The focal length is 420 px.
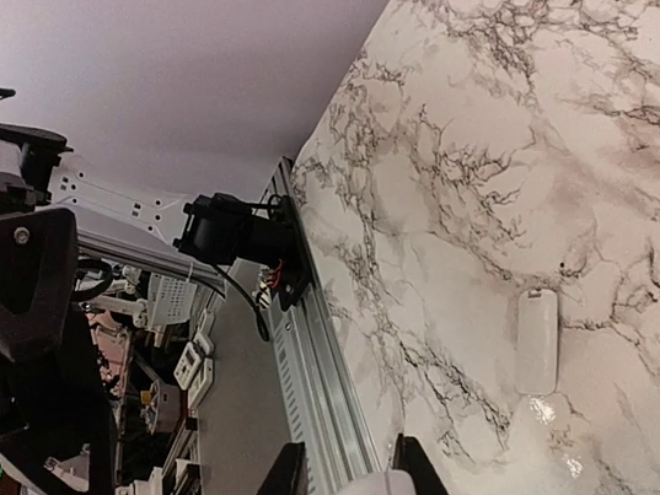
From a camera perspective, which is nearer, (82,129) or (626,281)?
(626,281)

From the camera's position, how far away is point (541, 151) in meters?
0.256

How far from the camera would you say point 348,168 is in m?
0.503

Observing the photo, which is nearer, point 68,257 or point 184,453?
point 68,257

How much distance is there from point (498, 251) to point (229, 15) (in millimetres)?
529

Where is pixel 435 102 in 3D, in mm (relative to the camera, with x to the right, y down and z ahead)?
(101, -139, 381)

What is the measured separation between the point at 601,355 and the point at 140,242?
2.564 feet

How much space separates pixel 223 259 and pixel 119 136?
1.055 ft

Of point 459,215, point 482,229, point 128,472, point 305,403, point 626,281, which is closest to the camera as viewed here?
point 626,281

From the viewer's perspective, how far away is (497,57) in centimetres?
31.7

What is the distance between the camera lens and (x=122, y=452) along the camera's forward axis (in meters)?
2.611

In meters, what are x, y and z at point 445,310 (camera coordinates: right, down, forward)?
(0.084, 0.046, 0.300)

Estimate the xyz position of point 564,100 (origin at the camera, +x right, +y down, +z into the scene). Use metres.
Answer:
(0.159, -0.100, 0.245)

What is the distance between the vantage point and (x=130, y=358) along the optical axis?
130.11 inches

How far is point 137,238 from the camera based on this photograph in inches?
30.21

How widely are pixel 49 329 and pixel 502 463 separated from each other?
238 millimetres

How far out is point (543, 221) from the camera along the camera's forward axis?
0.242m

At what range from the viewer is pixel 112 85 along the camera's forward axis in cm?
58.8

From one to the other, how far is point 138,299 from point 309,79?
100.3 cm

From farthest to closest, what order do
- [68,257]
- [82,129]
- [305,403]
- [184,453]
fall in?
1. [184,453]
2. [82,129]
3. [305,403]
4. [68,257]

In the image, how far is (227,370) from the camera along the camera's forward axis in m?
0.688

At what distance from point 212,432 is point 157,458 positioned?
8.646ft

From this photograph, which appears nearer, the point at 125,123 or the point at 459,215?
the point at 459,215
